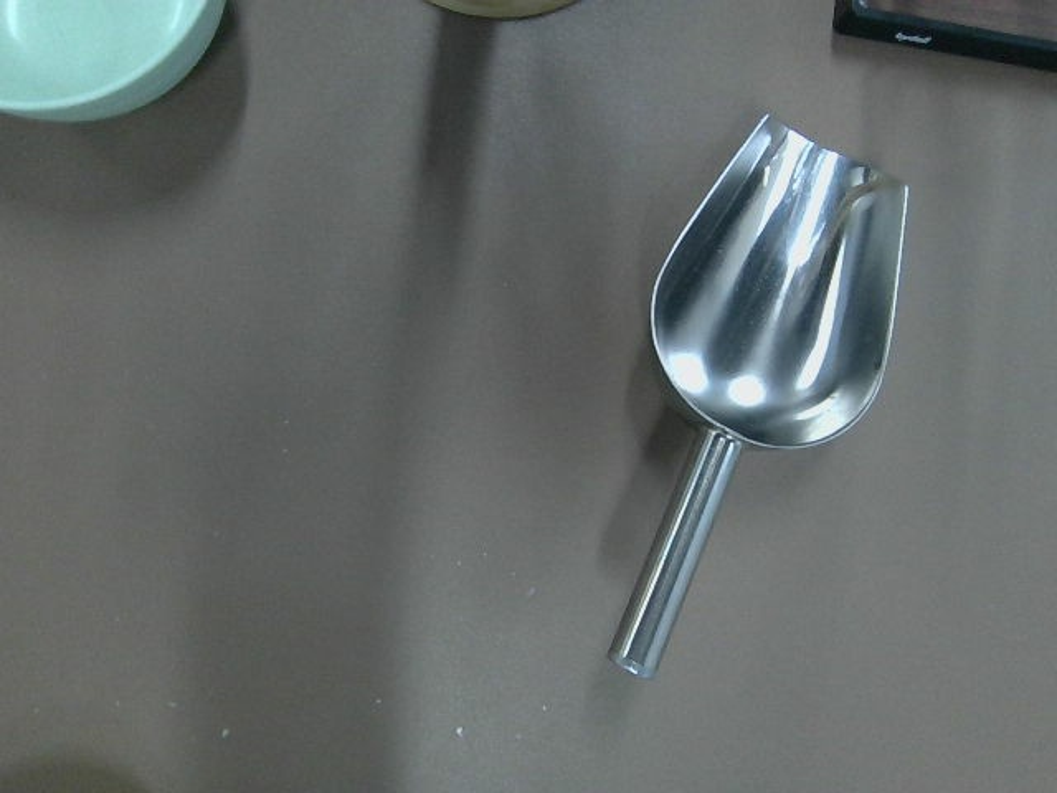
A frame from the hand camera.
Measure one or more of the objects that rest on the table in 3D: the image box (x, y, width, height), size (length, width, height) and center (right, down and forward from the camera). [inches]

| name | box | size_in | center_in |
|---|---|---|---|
| metal scoop | [609, 117, 299, 560] | [8.8, 3.7, 2.2] | [3.4, -0.1, 12.1] |

